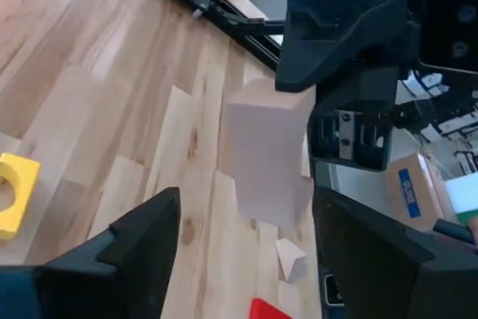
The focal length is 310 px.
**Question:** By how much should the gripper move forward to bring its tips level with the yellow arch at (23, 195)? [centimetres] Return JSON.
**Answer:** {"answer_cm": 12}

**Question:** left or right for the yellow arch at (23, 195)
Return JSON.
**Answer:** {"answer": "left"}

